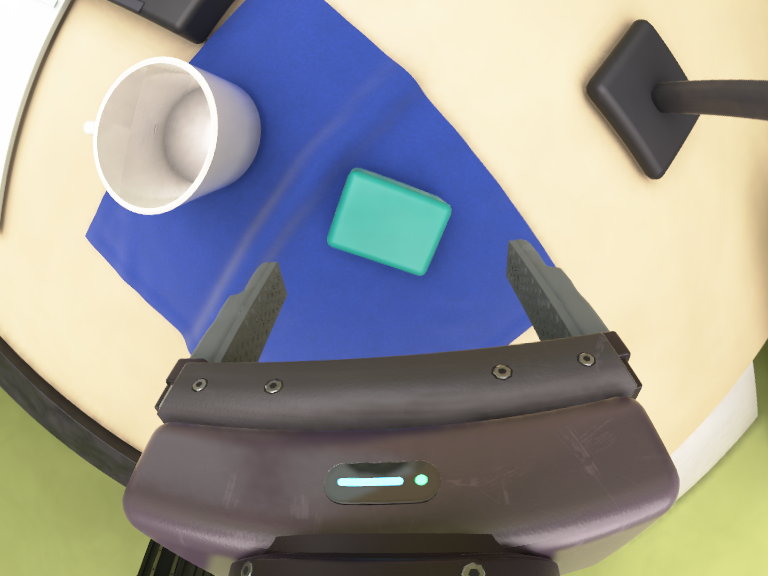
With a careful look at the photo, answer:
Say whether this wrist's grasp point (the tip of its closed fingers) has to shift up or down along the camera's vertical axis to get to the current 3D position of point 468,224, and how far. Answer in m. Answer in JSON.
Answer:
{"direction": "up", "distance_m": 0.046}

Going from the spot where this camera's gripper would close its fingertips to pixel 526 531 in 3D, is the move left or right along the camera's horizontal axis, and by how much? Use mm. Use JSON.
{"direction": "right", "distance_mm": 17}

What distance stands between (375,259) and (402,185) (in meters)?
0.058

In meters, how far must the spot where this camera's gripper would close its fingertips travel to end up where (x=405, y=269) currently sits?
0.096

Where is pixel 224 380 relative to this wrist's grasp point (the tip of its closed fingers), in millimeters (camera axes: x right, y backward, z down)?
(-43, 88, 32)

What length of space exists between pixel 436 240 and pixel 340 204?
75mm

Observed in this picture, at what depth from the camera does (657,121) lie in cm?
23.1

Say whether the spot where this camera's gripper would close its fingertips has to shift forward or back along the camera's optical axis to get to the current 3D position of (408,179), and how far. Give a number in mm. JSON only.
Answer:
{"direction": "forward", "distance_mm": 111}

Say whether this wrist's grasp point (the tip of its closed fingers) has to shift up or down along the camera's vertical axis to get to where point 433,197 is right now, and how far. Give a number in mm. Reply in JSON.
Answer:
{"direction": "up", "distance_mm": 57}

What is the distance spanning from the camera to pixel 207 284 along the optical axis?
0.302 m

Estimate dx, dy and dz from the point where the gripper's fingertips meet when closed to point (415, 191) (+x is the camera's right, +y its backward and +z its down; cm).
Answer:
(1.8, -7.6, -5.9)

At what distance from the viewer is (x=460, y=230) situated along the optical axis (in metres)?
0.294

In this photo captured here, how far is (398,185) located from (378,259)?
5.6 cm

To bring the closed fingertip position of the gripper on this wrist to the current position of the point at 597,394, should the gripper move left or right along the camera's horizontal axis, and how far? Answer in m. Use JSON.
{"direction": "right", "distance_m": 0.039}

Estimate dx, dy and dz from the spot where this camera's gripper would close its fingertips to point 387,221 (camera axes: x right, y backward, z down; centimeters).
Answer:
(-0.2, -7.9, -3.8)

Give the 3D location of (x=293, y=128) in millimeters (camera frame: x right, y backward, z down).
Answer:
(-73, -252, -129)

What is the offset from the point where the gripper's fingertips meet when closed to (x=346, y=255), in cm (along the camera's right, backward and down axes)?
(-3.7, -13.5, -1.9)

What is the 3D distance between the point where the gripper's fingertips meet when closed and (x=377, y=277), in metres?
0.145

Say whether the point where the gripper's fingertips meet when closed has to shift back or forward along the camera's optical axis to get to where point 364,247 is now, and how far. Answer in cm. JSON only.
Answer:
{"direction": "forward", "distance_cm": 8.5}

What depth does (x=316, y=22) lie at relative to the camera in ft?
0.710
